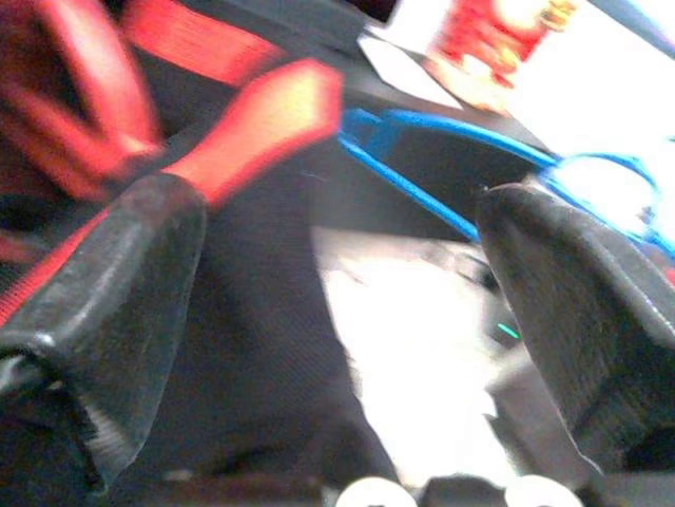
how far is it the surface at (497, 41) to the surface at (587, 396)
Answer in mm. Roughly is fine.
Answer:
1052 millimetres
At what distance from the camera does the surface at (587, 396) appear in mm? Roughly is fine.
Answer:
67 millimetres
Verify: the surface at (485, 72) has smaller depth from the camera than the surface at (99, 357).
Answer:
No
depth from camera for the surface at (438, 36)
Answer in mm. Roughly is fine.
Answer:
1011 millimetres
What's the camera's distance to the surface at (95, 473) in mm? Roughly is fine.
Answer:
64 millimetres
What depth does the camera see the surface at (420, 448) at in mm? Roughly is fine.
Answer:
887 millimetres
